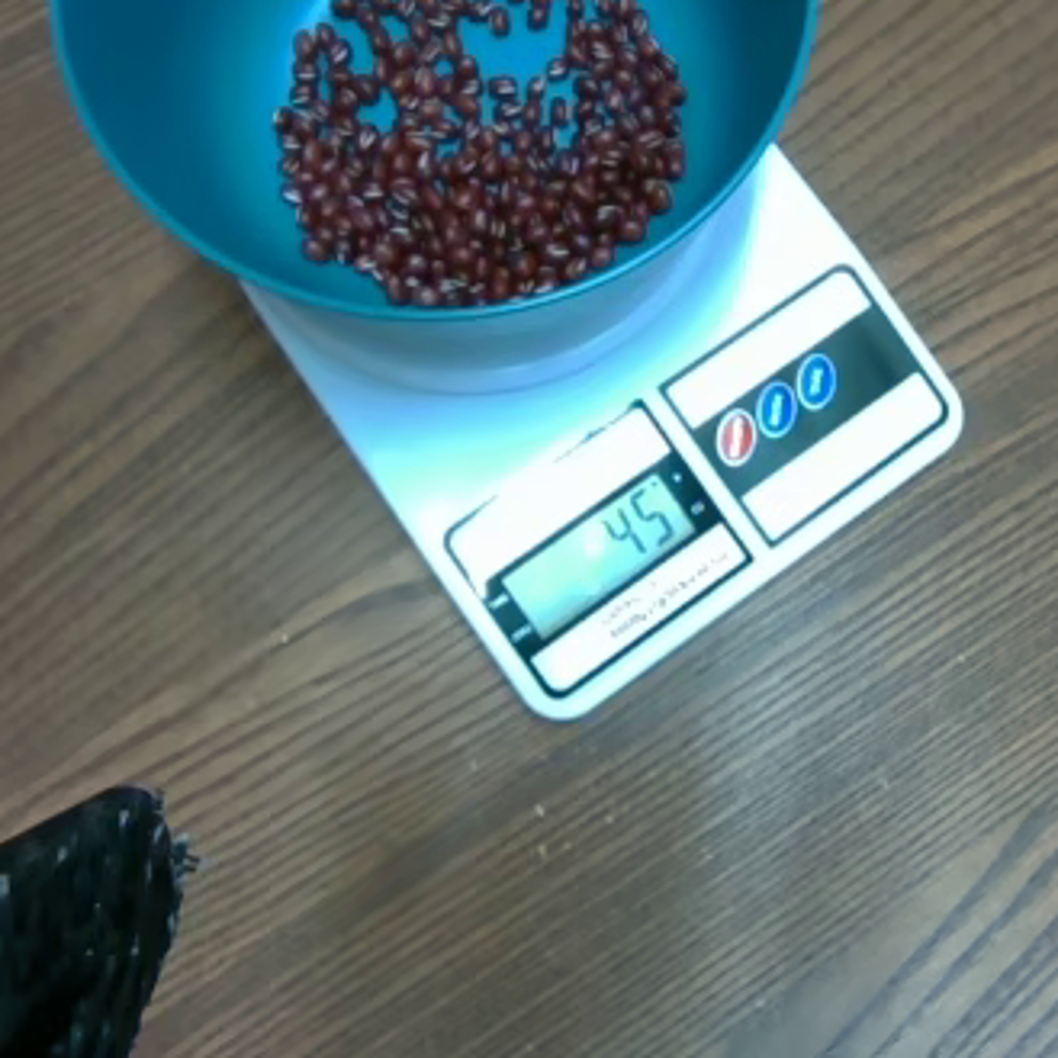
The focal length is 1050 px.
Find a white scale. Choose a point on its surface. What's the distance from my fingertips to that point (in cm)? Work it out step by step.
Where the fingertips would meet: pixel (675, 851), depth ~ 9.5 cm
White scale: pixel (622, 474), depth ~ 29.3 cm
Forward = object depth - fingertip depth = 29.3 - 9.5 = 19.8 cm
Right of the fingertips ~ -1.7 cm
Down from the fingertips ~ -3.6 cm
Straight-line distance = sqrt(forward**2 + right**2 + down**2) = sqrt(19.8**2 + (-1.7)**2 + (-3.6)**2) = 20.2 cm
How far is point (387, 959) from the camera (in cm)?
28.5
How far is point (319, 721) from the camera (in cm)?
29.6
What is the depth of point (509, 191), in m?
0.283
